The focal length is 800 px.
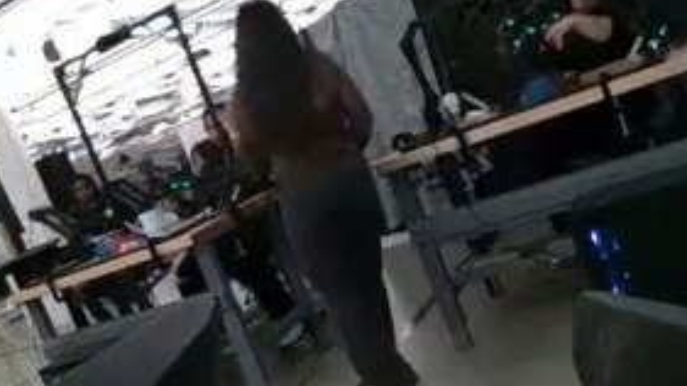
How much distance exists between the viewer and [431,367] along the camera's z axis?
10.440 ft

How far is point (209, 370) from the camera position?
0.310ft

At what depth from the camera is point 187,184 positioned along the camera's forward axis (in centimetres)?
375.1

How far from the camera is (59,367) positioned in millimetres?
3622

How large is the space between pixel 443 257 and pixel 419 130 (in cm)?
56.5

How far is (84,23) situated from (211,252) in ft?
7.664

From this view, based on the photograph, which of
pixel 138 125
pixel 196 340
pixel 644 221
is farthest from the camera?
pixel 138 125

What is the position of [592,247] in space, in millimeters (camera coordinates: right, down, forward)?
(842, 186, 2694)

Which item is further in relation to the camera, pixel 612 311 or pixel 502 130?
pixel 502 130

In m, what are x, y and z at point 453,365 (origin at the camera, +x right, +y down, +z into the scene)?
(0.431, 0.676, 3.120)

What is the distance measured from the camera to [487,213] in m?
3.130

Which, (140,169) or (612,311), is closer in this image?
(612,311)

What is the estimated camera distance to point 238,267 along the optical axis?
3727mm

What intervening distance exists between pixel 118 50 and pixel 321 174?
2.266 m

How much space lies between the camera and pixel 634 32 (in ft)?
9.794

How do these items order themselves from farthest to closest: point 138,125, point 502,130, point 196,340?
point 138,125 → point 502,130 → point 196,340

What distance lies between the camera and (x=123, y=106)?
13.996 feet

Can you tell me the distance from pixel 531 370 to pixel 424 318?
102.6 cm

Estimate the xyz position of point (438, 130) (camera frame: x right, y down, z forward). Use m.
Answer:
(0.377, -0.247, 3.162)

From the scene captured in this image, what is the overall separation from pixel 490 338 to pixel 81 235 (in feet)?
6.704

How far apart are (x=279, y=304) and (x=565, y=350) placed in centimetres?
157.4

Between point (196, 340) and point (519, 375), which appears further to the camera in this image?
point (519, 375)

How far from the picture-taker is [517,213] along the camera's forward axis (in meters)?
3.038
